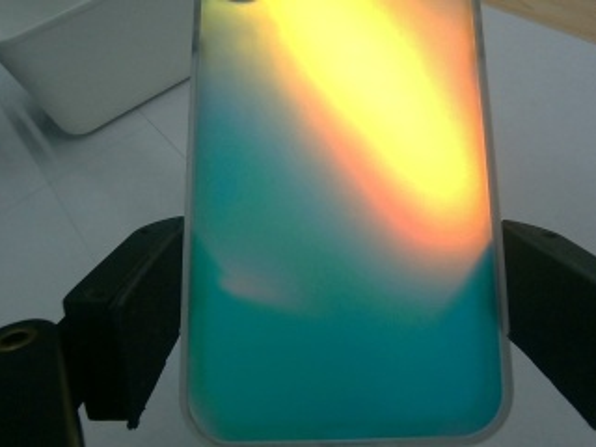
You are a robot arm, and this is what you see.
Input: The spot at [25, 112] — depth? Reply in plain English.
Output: The spot at [25, 112] has a depth from the camera of 37.7 centimetres.
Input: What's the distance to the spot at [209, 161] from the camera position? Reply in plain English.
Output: Looking through the camera, the spot at [209, 161] is about 8.7 centimetres away.
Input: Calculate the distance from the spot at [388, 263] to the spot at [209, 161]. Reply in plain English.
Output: distance from the spot at [388, 263] to the spot at [209, 161] is roughly 4.3 centimetres
